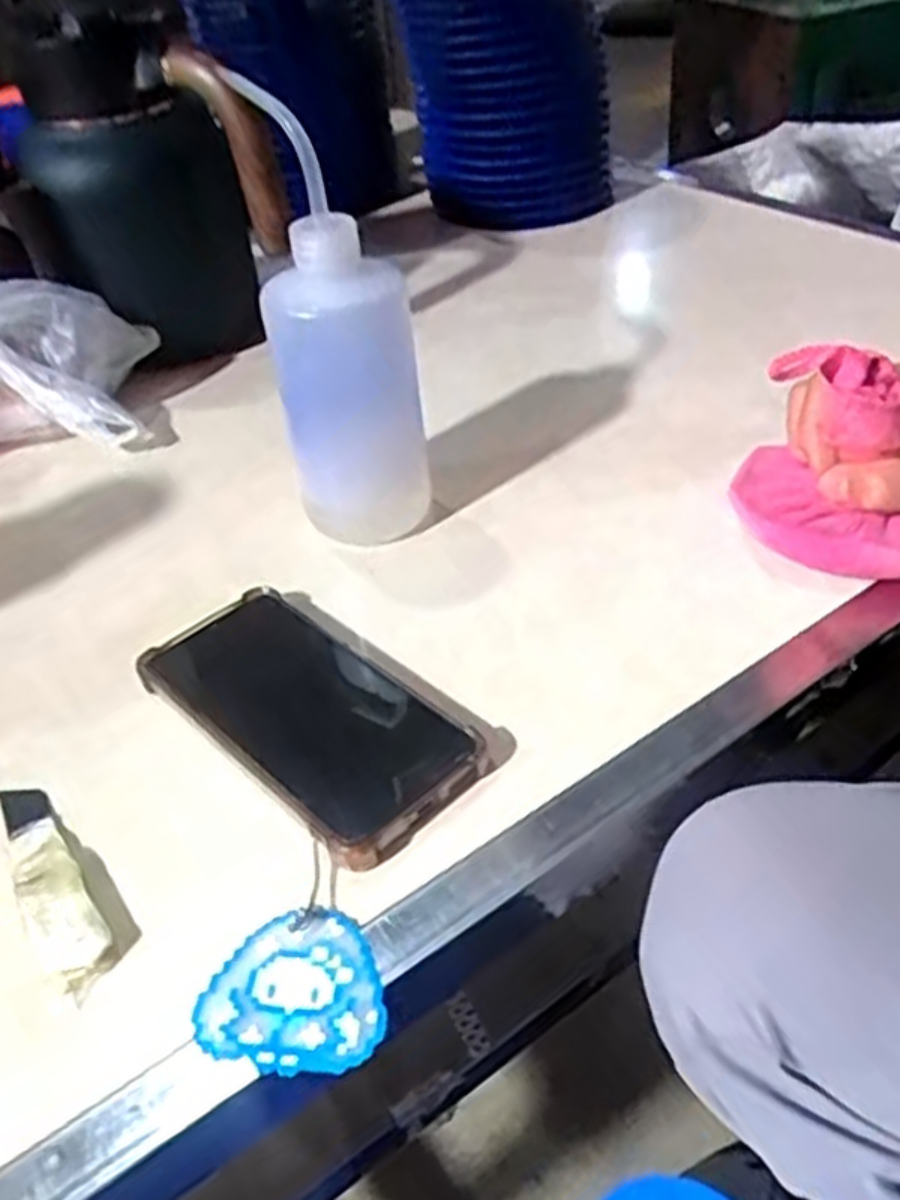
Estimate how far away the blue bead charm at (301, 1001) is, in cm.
32.9
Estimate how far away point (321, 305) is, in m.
0.44
